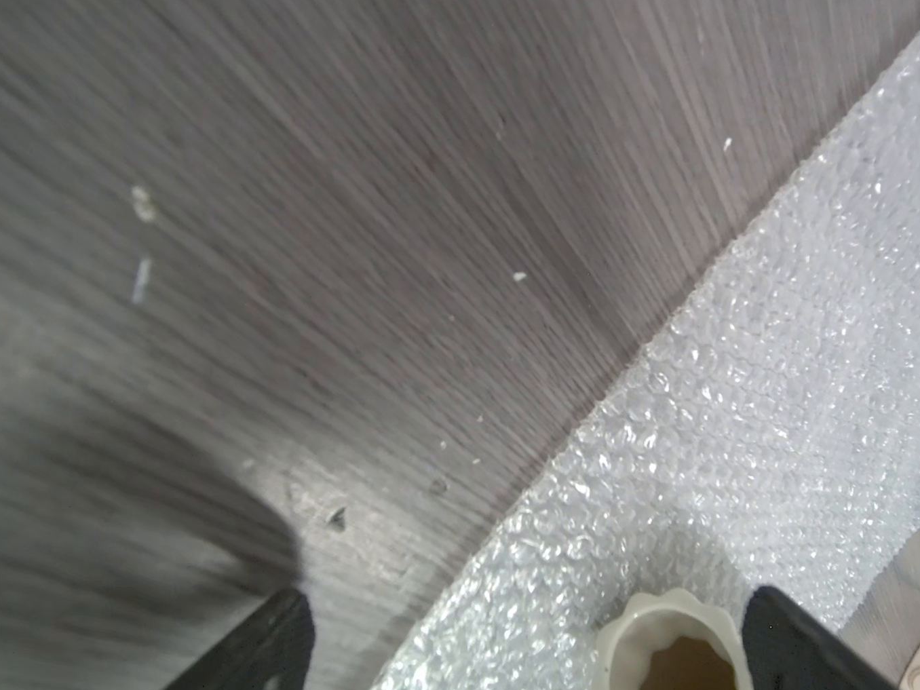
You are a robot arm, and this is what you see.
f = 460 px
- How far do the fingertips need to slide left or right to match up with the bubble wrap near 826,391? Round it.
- Right: 13 centimetres.
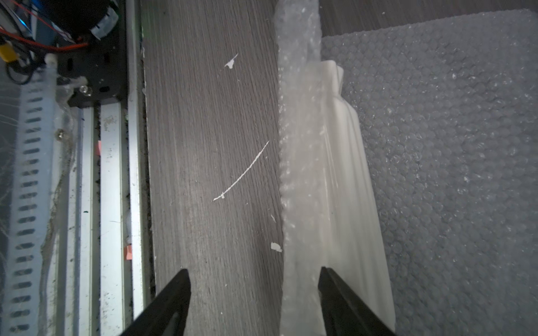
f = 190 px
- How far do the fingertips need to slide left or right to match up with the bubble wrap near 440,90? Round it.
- Right: 18 centimetres.
